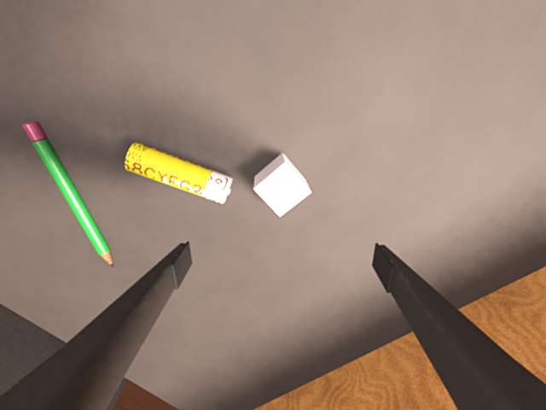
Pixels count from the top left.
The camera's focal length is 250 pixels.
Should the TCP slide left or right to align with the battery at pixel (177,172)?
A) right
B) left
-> B)
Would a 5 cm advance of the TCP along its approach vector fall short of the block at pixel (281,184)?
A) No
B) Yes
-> B)
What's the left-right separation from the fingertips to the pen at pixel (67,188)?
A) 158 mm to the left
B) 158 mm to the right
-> A)
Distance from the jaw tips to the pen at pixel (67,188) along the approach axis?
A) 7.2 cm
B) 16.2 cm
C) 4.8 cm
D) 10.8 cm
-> A)
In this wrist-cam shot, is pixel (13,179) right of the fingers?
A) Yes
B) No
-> B)
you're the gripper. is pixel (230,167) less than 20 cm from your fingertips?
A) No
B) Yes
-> B)
